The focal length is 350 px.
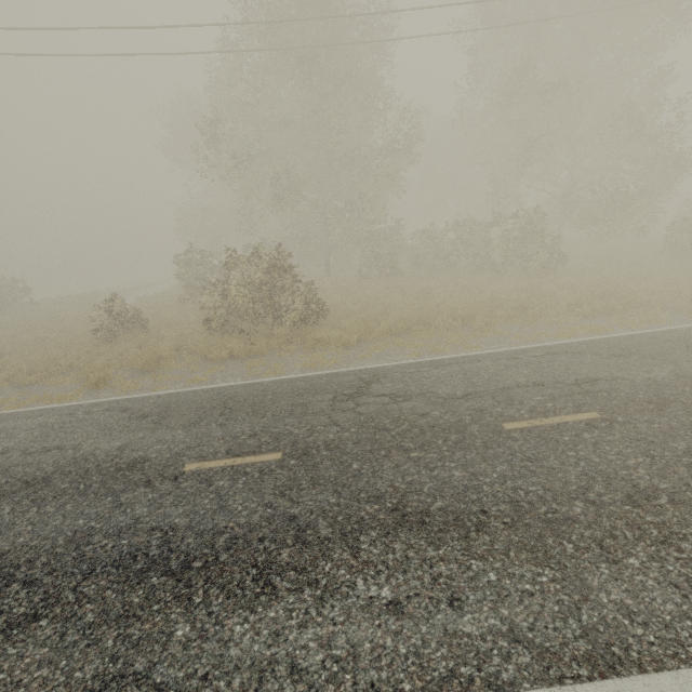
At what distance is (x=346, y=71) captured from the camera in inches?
666

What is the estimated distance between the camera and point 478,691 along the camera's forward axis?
307 centimetres

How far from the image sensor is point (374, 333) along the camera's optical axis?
1194cm

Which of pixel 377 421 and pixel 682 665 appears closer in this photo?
pixel 682 665

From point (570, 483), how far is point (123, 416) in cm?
933

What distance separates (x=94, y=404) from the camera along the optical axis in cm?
939

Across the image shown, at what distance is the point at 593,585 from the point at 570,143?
24.6 m

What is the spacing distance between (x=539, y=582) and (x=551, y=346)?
7.24 m

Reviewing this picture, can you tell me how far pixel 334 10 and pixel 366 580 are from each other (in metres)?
22.3

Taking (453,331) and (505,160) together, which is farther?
(505,160)

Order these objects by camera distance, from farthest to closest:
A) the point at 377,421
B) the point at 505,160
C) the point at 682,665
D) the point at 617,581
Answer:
the point at 505,160 → the point at 377,421 → the point at 617,581 → the point at 682,665

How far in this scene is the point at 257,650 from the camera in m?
3.53

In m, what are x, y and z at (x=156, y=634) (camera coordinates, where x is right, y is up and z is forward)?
(-2.07, -3.14, 3.77)

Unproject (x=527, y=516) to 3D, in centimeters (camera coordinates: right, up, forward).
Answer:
(239, -225, 457)

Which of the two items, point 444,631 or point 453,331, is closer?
point 444,631

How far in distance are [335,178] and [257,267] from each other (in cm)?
1177

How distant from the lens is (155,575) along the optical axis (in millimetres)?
4387

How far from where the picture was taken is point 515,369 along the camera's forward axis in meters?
8.45

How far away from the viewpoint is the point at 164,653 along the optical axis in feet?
11.8

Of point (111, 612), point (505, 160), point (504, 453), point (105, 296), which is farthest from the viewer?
point (105, 296)

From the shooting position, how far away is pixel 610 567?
3.88m

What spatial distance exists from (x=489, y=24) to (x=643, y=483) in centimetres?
2591

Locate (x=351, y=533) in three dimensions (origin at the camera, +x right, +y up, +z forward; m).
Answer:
(0.08, -2.51, 4.62)
